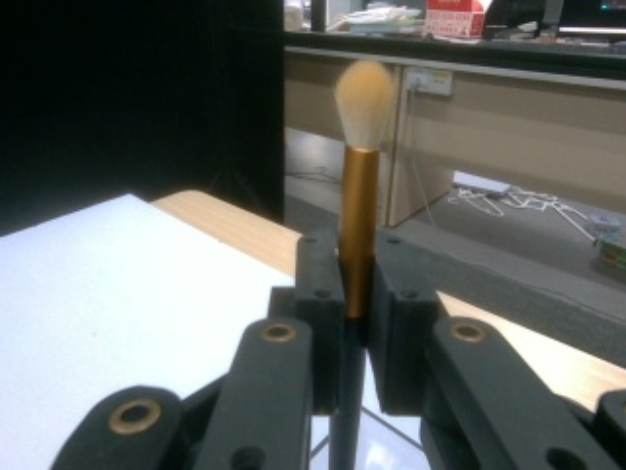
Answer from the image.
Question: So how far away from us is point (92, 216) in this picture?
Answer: ~0.51 metres

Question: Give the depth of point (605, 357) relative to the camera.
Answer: ~1.27 metres

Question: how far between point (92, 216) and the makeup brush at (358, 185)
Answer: ~0.51 metres

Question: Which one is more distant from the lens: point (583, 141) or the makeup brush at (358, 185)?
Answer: point (583, 141)

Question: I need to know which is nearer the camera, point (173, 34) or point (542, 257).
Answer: point (173, 34)

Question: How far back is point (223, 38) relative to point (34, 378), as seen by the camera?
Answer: ~1.01 metres

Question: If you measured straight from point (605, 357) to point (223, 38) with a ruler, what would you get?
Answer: ~1.50 metres

